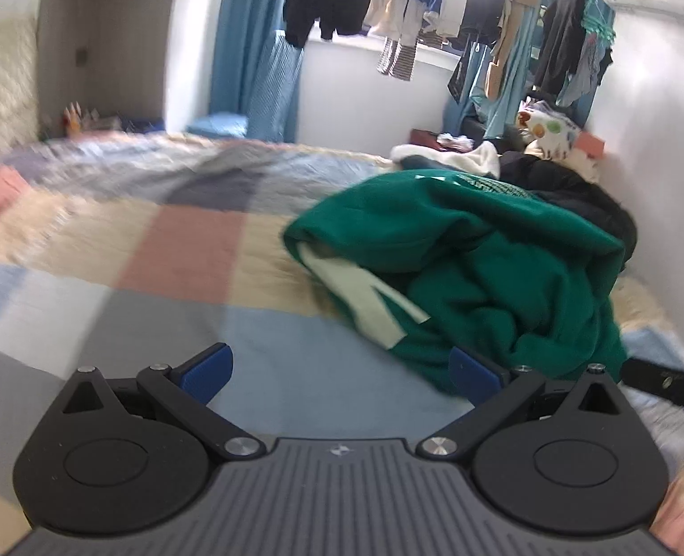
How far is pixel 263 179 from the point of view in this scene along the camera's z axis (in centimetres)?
64.0

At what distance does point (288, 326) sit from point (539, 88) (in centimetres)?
186.3

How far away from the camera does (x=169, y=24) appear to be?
949 mm

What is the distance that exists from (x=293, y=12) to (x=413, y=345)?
132.7 centimetres

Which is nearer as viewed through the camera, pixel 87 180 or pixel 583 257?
pixel 583 257

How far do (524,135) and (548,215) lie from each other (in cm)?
154.5

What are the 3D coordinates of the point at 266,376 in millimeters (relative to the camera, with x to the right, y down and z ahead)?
(-76, 99, 322)

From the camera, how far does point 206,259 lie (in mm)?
431

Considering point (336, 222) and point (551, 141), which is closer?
point (336, 222)

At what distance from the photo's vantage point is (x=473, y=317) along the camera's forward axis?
337 millimetres

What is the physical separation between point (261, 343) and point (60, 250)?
36.9 cm

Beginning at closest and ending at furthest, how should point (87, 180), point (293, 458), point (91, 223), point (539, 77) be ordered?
point (293, 458) < point (91, 223) < point (87, 180) < point (539, 77)

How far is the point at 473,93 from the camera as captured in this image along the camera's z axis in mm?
1400

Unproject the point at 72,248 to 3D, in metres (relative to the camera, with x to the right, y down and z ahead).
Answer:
(-0.418, -0.043, 0.394)

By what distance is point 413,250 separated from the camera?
0.348 metres

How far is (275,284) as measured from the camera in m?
0.416

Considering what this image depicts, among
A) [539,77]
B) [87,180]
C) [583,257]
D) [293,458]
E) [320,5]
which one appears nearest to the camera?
[293,458]

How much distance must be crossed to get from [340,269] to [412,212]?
10.0 centimetres

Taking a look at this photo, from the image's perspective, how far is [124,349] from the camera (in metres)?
0.305

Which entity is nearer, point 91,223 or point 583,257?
point 583,257

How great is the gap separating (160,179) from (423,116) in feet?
6.638

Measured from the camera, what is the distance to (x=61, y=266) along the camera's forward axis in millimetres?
360

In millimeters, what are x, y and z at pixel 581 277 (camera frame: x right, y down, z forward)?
(275, 1, 316)
